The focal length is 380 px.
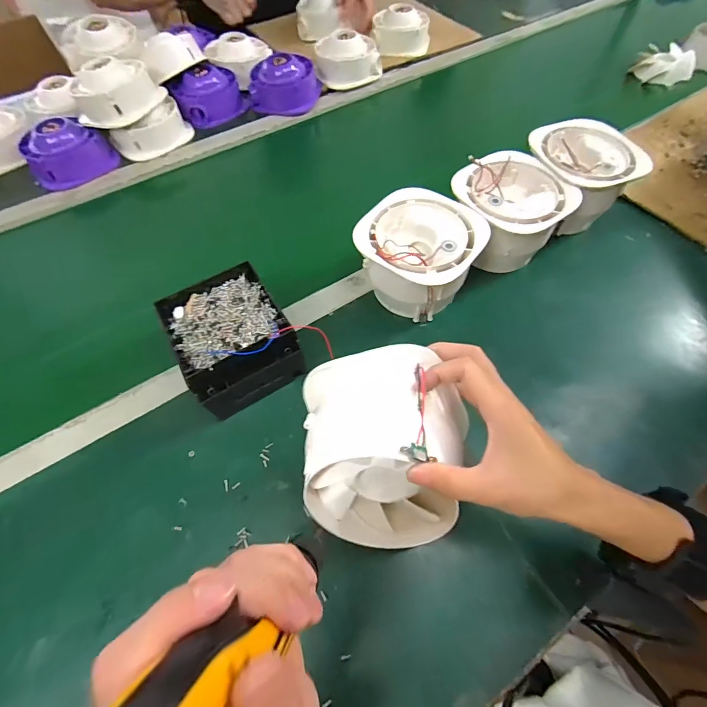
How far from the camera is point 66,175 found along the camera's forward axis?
0.638 m

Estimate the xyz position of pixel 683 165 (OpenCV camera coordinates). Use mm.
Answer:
(584, -334, 640)

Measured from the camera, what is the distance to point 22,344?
71.8 cm

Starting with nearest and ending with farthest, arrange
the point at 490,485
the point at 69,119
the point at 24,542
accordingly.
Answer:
the point at 490,485 < the point at 24,542 < the point at 69,119

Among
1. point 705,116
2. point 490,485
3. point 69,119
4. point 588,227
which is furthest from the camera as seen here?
point 705,116

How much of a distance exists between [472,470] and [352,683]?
219 mm

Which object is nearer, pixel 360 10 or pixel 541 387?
pixel 541 387

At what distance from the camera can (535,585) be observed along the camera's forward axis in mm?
352

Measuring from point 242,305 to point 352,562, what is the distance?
28.5 centimetres

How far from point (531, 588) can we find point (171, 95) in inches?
36.92

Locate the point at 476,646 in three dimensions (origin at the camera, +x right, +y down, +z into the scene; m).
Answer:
(0.104, 0.245, 0.331)

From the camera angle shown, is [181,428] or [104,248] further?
[104,248]

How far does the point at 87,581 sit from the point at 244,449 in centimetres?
17.8

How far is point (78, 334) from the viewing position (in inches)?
30.71

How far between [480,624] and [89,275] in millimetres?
862

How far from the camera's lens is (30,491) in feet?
1.309

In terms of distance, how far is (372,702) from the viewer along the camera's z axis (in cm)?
31.3

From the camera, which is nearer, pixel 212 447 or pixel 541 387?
pixel 212 447

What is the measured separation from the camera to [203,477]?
405 mm

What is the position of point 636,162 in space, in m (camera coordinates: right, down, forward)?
(0.388, -0.263, 0.497)

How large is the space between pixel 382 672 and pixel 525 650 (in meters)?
0.122

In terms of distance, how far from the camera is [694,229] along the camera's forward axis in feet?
1.850

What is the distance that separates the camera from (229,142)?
712mm
